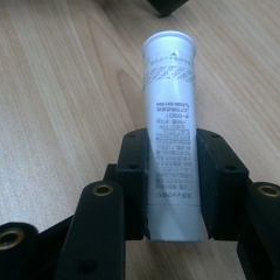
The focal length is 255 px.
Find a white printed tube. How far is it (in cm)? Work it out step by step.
Position in the image: (173, 133)
Opposite edges: (148, 138), (196, 135)
Apparent size = sqrt((196 - 148)^2 + (138 - 135)^2) = 48 px
Actual size: about 1.8 cm
Depth = focal length * actual size / apparent size = 255 * 1.8 / 48 = 9.6 cm
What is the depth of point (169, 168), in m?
0.091
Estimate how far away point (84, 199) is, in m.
0.068
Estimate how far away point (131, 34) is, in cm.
16.3
